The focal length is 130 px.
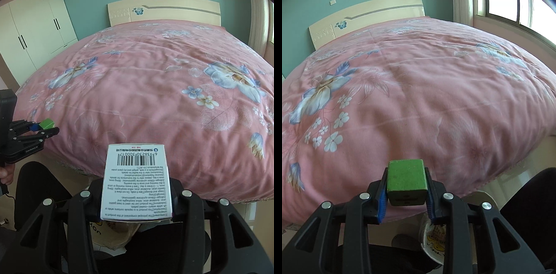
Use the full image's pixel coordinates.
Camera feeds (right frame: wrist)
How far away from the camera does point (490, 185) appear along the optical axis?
62.4 cm

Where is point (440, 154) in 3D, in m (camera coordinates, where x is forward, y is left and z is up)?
(0.157, -0.027, -0.021)

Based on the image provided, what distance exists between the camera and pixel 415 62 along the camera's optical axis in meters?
0.270

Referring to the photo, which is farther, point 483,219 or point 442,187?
point 442,187

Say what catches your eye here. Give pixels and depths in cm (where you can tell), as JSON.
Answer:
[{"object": "green block", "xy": [405, 178], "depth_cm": 9.0}, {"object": "pink floral bedspread", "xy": [427, 101], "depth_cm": 17.5}, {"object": "pale bag", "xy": [435, 240]}]

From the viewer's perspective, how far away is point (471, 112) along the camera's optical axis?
0.554 feet

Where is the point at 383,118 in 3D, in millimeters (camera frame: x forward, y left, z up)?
(164, 47, 24)

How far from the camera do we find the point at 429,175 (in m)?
0.099

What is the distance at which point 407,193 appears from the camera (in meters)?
0.085

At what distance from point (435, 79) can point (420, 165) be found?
166mm

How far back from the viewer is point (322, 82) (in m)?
0.285

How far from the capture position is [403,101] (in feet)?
0.581

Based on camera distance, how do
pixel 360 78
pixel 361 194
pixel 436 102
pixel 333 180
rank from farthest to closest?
pixel 360 78 > pixel 436 102 > pixel 333 180 > pixel 361 194

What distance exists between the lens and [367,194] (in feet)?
0.242

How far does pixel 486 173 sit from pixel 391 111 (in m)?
0.188

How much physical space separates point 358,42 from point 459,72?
2.403 feet

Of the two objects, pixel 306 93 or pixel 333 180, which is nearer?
pixel 333 180

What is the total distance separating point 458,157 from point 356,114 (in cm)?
15.3
